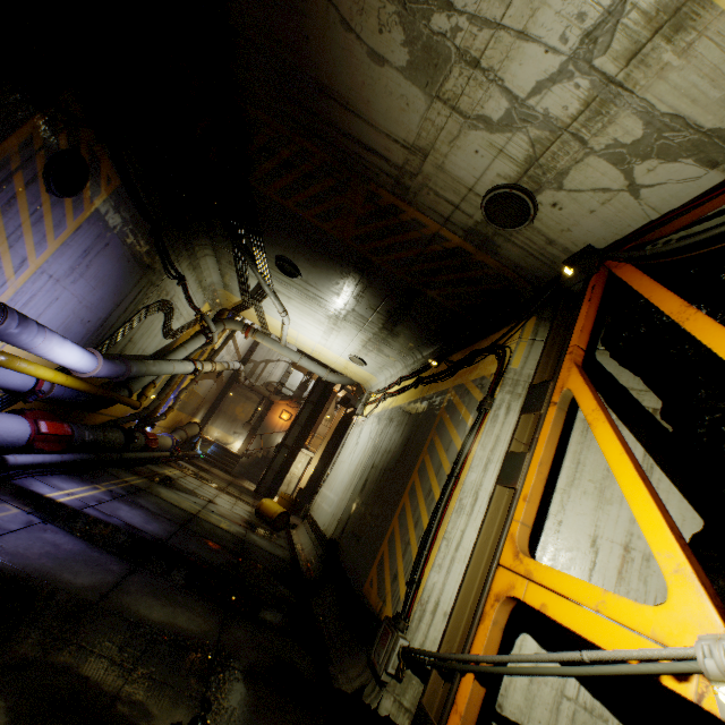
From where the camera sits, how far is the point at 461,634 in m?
4.18

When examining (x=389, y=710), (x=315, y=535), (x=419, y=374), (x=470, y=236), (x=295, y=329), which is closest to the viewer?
(x=389, y=710)

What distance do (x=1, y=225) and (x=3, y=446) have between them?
376 centimetres

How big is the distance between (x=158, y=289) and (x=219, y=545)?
7.56 m

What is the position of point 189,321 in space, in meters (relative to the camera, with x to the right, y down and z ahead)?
(-6.98, -1.67, 14.66)

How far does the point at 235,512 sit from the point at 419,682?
9.80 meters

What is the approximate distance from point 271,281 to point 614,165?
9687 millimetres

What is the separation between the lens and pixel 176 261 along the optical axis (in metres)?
11.1

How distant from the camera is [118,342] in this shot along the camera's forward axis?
10.6m

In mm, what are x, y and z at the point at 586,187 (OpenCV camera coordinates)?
(2968, -2322, 4809)

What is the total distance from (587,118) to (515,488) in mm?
4382

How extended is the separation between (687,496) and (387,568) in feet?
14.6

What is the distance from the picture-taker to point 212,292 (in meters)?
15.2

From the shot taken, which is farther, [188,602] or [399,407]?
[399,407]

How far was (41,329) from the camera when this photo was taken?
5.90 m

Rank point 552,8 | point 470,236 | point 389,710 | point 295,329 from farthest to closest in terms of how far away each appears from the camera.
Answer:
point 295,329
point 470,236
point 389,710
point 552,8

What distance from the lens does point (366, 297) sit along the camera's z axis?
33.3 ft

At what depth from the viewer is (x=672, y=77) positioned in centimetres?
354

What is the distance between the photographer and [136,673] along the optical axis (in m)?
3.48

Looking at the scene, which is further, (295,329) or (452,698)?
(295,329)

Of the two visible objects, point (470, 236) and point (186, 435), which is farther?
point (186, 435)

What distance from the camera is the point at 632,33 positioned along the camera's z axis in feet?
11.2

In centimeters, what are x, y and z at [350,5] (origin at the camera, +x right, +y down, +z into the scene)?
(-14, -419, 425)
